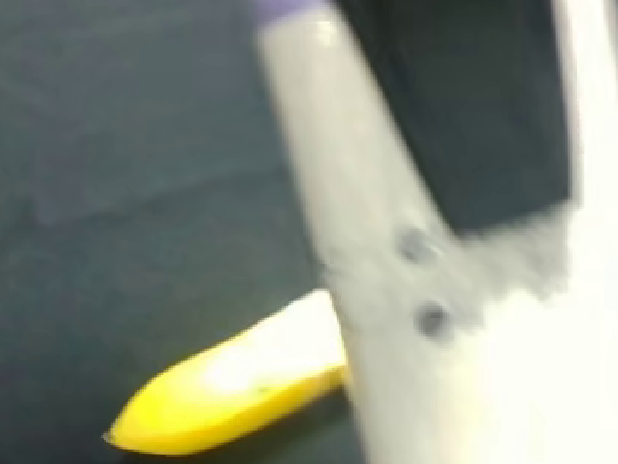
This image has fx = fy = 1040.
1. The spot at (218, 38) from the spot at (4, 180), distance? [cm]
12.3
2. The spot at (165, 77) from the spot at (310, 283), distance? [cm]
12.5
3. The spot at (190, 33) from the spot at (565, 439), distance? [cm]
38.5
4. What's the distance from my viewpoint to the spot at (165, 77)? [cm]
49.9
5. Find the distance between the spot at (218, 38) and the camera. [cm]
51.3
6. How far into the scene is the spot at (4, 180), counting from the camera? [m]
0.464
